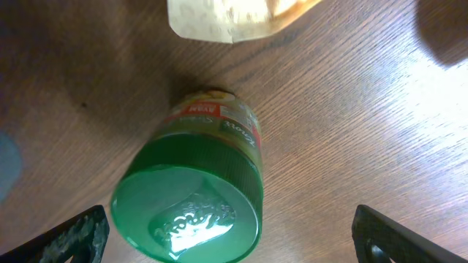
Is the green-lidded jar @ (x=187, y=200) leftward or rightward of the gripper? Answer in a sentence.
The side of the gripper that the green-lidded jar is on is the left.

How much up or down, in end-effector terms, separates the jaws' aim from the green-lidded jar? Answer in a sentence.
According to the wrist camera, the green-lidded jar sits relative to the claw's center line at 0.007 meters up.

